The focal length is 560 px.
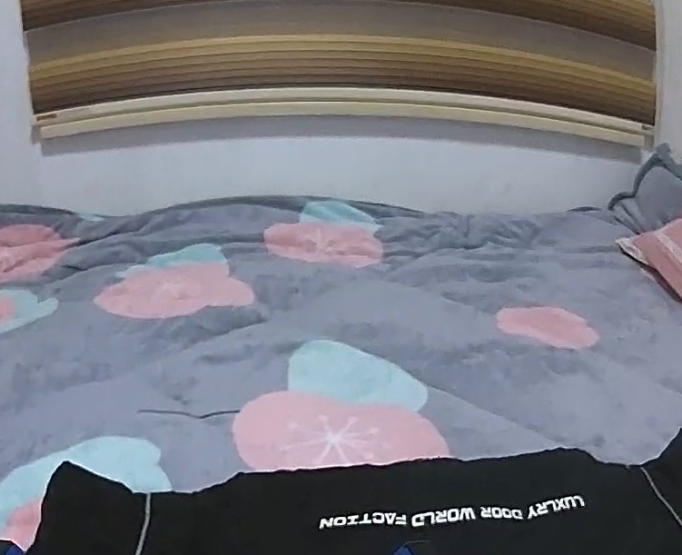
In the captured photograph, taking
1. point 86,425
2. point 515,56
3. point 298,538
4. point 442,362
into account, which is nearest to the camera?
point 298,538

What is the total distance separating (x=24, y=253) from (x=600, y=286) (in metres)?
1.064

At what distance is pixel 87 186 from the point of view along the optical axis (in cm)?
108.4

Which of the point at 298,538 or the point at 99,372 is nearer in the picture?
the point at 298,538

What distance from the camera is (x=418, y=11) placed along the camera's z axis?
1.042 m

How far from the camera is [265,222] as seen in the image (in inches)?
42.25

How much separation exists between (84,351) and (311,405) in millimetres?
292

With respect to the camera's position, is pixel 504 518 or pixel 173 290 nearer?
pixel 504 518

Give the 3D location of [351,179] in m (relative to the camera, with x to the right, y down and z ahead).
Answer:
(0.027, -0.205, 1.172)

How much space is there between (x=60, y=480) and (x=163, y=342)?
369 mm

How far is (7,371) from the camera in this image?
0.580 m

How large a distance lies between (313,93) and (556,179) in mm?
575

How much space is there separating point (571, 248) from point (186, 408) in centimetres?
84.3

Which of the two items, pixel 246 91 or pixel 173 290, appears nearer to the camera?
pixel 173 290

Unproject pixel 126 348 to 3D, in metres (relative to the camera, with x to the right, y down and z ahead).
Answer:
(-0.261, 0.083, 0.650)

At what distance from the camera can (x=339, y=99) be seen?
1.077m

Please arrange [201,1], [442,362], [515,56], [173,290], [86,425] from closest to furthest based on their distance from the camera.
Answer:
[86,425] → [442,362] → [173,290] → [201,1] → [515,56]

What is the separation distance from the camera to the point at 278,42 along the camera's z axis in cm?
102.1

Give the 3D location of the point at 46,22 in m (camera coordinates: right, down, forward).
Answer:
(-0.530, -0.535, 0.922)

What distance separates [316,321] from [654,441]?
459 millimetres

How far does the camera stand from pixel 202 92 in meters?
1.029

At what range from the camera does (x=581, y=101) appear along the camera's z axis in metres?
1.144

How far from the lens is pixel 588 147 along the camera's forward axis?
1.206m
